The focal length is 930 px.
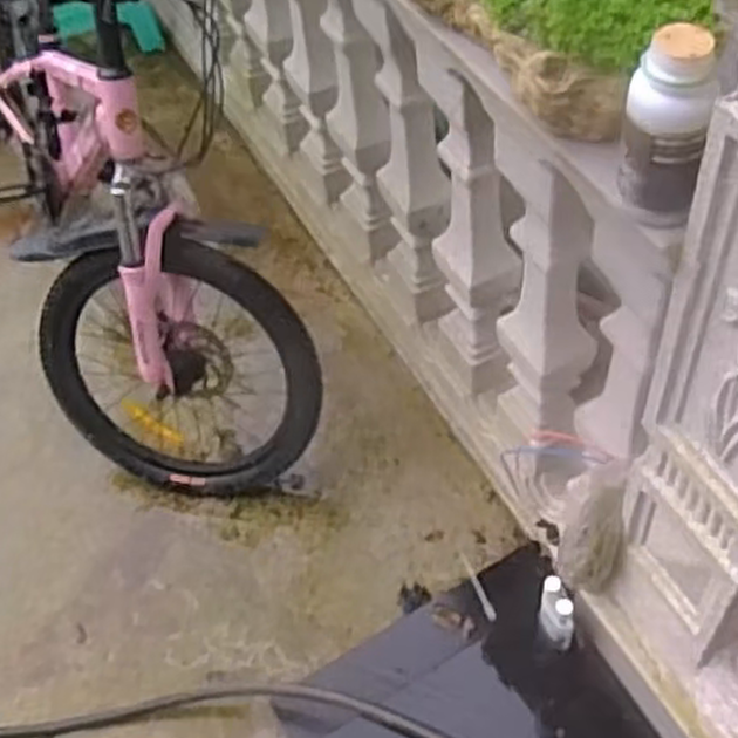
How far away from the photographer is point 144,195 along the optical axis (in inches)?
57.43

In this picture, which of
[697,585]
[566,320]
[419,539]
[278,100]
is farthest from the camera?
[278,100]

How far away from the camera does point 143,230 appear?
1.437m

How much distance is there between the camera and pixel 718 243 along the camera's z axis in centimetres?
76.0

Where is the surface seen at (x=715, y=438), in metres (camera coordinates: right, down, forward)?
(0.356, 0.071, 0.920)

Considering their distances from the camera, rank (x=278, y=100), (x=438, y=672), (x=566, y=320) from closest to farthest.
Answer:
(x=566, y=320) → (x=438, y=672) → (x=278, y=100)

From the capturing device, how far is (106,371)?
1.833 m

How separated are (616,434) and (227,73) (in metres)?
1.487

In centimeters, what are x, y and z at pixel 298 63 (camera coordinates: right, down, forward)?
(-13.4, -60.5, 182.4)

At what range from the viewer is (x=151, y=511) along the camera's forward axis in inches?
68.63

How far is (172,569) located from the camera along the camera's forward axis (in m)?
1.687

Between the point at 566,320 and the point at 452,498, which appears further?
the point at 452,498

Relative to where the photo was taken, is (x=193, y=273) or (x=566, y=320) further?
(x=193, y=273)

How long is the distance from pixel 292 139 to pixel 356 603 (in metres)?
1.037

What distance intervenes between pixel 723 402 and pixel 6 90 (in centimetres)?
171.4

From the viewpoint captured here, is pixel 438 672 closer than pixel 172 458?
Yes

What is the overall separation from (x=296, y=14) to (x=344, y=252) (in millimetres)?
497

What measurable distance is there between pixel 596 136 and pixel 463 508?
94.9cm

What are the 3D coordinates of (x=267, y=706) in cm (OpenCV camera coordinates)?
(-14.9, 52.4, 151.7)

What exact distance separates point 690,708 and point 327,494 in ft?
2.386

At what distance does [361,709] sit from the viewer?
1.405 meters

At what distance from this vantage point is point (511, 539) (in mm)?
1623

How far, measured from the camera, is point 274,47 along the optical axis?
1.886 metres
